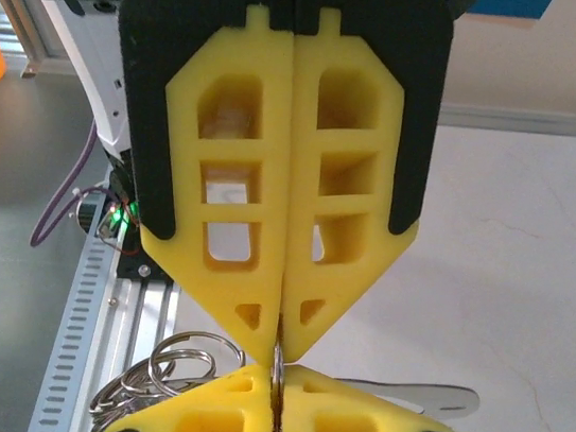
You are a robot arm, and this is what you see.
Prompt: Distance of the key @ (277, 390) from the lens in inches? Roughly is fine.
Response: About 3 in from the camera.

